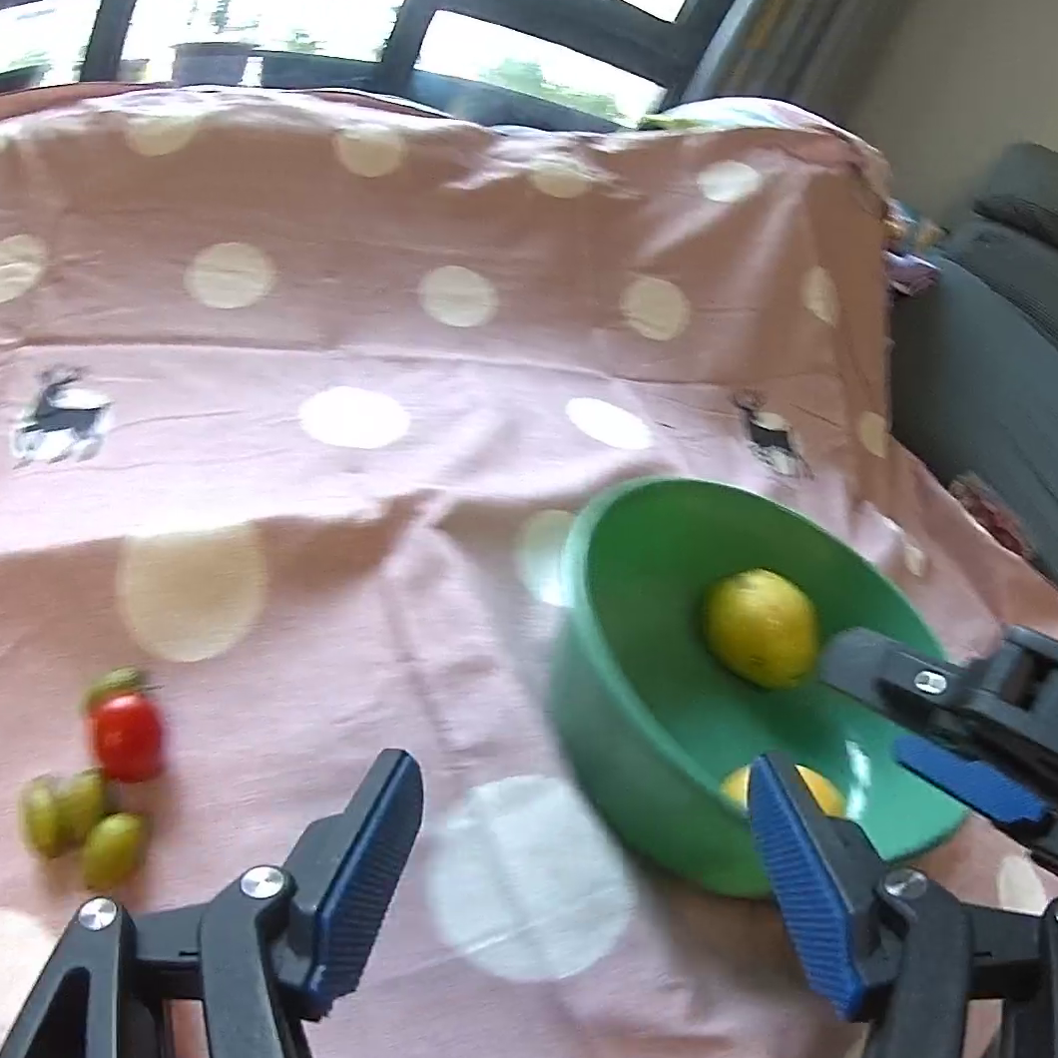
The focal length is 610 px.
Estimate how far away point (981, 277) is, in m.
0.72
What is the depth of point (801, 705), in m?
0.31
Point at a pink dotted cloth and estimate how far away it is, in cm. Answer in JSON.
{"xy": [343, 346], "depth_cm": 40.3}
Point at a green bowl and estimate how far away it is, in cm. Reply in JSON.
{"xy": [660, 762], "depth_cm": 17.2}
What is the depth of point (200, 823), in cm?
17.2
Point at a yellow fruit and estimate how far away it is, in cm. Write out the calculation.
Pixel: (760, 622)
Edges: (761, 569), (761, 686)
Span in the image = 686 - 569 = 117 px
Physical span ≈ 5.9 cm
Distance = focal length * physical span / span in the image = 610 * 5.9 / 117 = 30.8 cm
